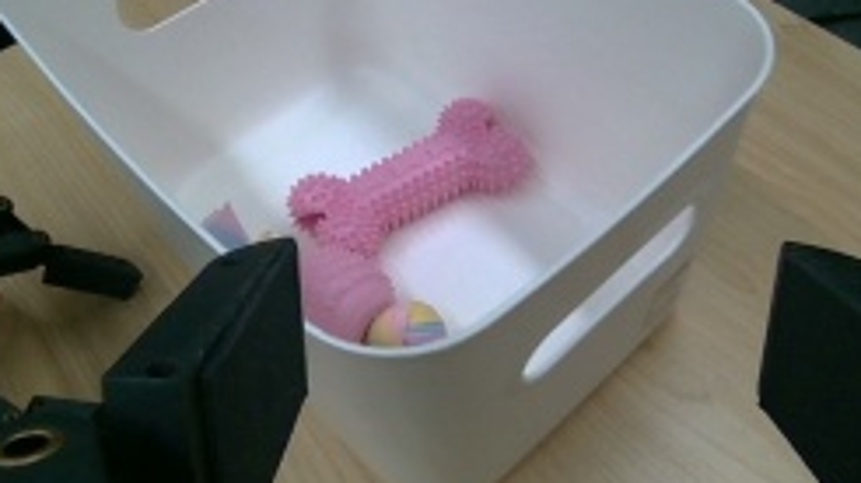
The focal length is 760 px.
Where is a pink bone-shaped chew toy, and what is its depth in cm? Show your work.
Location: (470, 159)
Endpoints: (308, 231), (505, 133)
Apparent size = sqrt((505 - 308)**2 + (231 - 133)**2) = 220 px
Real size ~ 10.6 cm
Depth = focal length * real size / apparent size = 760 * 10.6 / 220 = 36.6 cm
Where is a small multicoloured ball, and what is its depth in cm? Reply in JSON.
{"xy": [407, 327], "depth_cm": 31.7}
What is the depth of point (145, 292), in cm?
37.6
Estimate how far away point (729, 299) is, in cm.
35.6
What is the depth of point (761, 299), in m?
0.355
